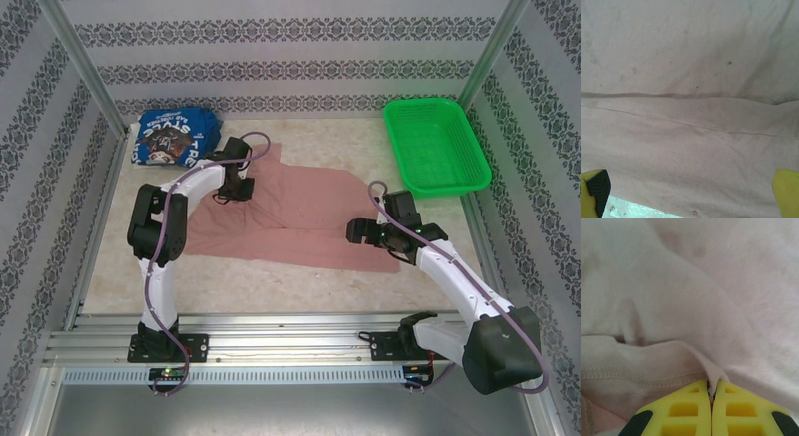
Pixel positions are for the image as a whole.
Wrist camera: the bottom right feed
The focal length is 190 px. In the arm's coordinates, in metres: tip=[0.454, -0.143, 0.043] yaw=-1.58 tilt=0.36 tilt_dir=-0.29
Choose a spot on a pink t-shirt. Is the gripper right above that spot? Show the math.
Pink t-shirt: pixel (766, 292)
Where the gripper would land: (709, 379)
Offset right in the image ≈ 0.036 m
Offset up in the image ≈ 0.050 m
Image right, in the arm's axes = (cos(yaw), sin(yaw)) = (cos(-1.58), sin(-1.58)) = (-0.009, -1.000)
Image up, in the arm's axes = (-sin(yaw), cos(yaw)) = (1.000, -0.009)
Move = offset right × image right + offset up × image up = 0.036 × (-0.009, -1.000) + 0.050 × (1.000, -0.009) = (0.050, -0.036) m
Goal = tip + move = (0.454, -0.143) + (0.050, -0.036) = (0.504, -0.179) m
Length of the move = √(0.050² + (-0.036)²) = 0.062 m
Lined up (within 0.02 m)? 0.062 ≥ 0.02, so no
